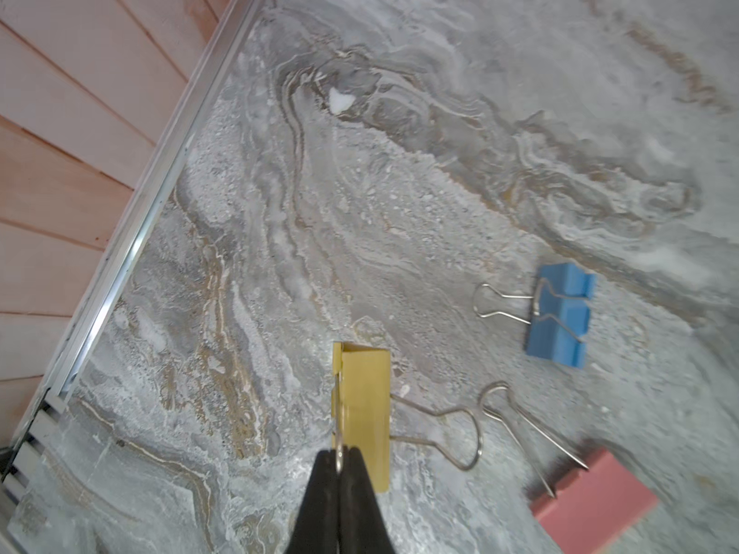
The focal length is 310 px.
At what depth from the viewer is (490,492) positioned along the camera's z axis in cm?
18.3

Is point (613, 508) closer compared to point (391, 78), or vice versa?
point (613, 508)

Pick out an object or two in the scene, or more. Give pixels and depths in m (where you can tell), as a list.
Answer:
- pink clip (594, 499): 0.166 m
- blue clip (559, 317): 0.174 m
- yellow clip (365, 407)

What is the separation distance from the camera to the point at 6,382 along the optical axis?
24.3 cm

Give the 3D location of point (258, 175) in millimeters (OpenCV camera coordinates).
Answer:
(-85, -72, 229)

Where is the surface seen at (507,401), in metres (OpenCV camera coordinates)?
(0.079, 0.068, 0.189)

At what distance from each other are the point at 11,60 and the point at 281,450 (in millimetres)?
304

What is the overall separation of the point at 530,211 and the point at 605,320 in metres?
0.071

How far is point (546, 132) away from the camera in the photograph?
20.9 cm

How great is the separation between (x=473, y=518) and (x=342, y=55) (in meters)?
0.299

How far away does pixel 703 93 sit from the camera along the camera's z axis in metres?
0.202

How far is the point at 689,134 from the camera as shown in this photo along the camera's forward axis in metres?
0.199

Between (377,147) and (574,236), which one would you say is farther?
(377,147)

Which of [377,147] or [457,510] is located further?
[377,147]

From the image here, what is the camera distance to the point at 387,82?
0.227 metres

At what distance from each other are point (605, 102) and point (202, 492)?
35.0 cm

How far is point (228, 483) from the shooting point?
0.198m

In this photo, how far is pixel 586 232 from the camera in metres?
0.198
